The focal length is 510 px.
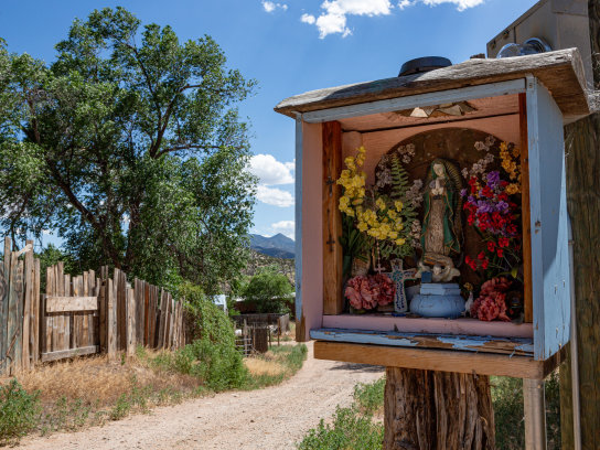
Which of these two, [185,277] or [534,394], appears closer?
[534,394]

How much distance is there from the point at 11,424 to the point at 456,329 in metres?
6.20

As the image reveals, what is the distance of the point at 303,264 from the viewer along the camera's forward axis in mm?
2686

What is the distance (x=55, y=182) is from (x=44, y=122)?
1871 millimetres

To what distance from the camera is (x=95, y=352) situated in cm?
1020

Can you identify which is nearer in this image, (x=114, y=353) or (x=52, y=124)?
(x=114, y=353)

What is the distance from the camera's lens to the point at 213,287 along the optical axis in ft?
59.3

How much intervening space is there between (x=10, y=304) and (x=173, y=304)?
5101 mm

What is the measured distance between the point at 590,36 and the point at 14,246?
16498mm

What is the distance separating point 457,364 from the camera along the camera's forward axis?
7.56 feet

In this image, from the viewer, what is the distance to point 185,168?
18.2m

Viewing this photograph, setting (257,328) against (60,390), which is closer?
(60,390)

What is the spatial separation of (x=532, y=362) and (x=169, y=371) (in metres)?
9.82

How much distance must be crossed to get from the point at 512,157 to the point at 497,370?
1.20 metres

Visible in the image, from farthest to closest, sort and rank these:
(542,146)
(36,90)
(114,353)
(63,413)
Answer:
(36,90), (114,353), (63,413), (542,146)

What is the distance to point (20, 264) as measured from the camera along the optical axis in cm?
841

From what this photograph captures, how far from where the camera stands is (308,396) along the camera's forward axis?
34.1 feet

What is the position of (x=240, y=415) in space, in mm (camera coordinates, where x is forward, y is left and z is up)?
(8602, 994, -3210)

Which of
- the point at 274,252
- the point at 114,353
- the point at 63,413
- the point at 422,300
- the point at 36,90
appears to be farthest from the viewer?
the point at 274,252

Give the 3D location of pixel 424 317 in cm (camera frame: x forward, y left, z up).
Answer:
(265, -65, -48)

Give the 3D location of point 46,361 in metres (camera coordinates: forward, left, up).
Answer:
(8.91, 4.38, -2.36)

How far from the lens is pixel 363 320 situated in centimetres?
272

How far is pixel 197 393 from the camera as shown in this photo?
9.75 meters
